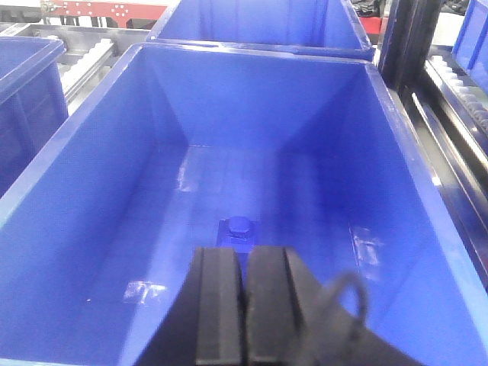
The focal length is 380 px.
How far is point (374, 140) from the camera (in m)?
0.457
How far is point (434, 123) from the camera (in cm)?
73.3
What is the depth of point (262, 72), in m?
0.567
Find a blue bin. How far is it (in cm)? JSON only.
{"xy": [321, 27], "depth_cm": 94.5}
